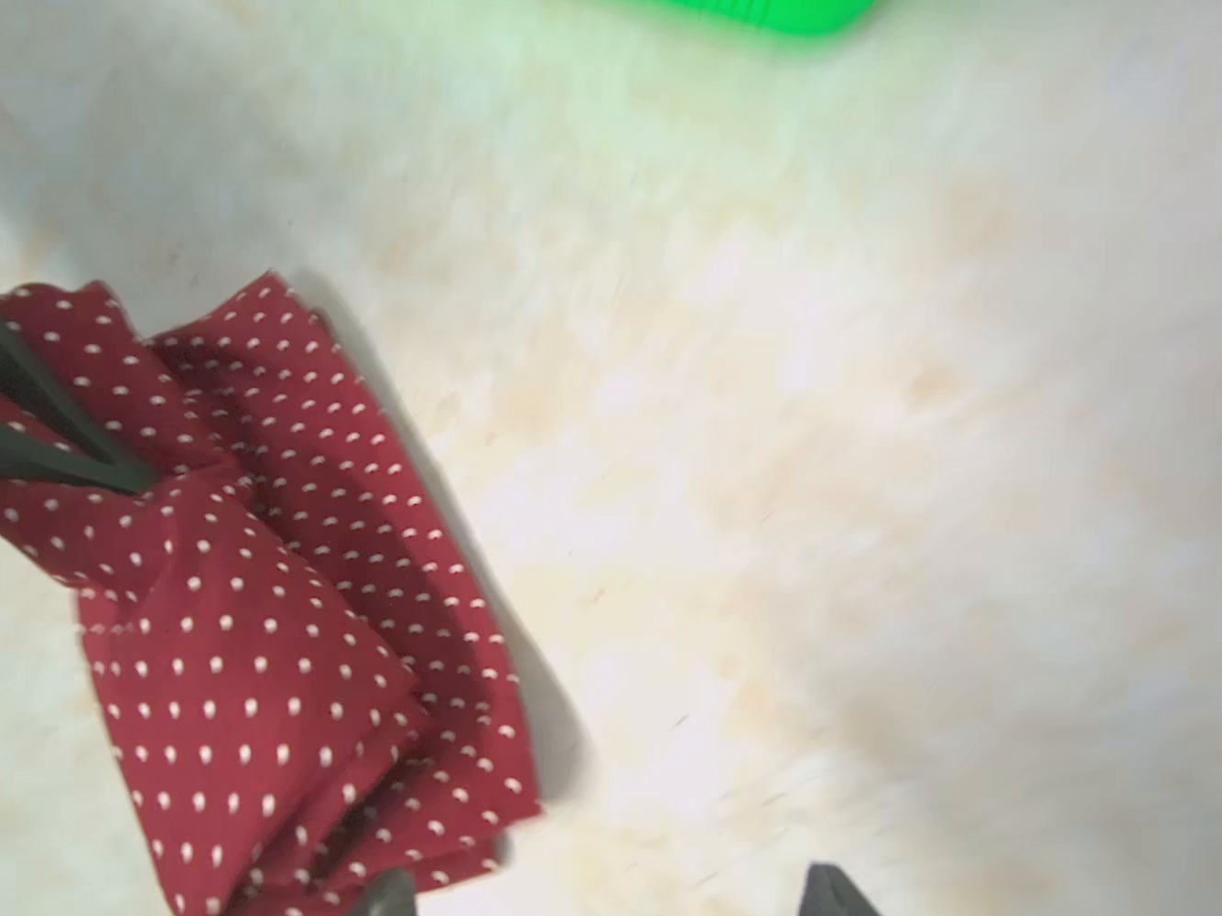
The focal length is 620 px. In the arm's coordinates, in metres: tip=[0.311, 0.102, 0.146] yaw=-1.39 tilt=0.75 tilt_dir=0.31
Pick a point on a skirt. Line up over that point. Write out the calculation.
Skirt: pixel (283, 616)
Spot straight below the gripper: (665, 771)
Gap right in the image ≈ -0.123 m
Gap up in the image ≈ 0.047 m
Image right, in the arm's axes = (cos(yaw), sin(yaw)) = (cos(-1.39), sin(-1.39)) = (0.180, -0.984)
Image up, in the arm's axes = (-sin(yaw), cos(yaw)) = (0.984, 0.180)
Move = gap right × image right + gap up × image up = -0.123 × (0.180, -0.984) + 0.047 × (0.984, 0.180) = (0.024, 0.129) m
New position = tip + move = (0.311, 0.102) + (0.024, 0.129) = (0.335, 0.231) m
Distance to move = √(0.024² + 0.129²) = 0.131 m
Lined up to begin with (within 0.02 m)? 0.131 ≥ 0.02, so no
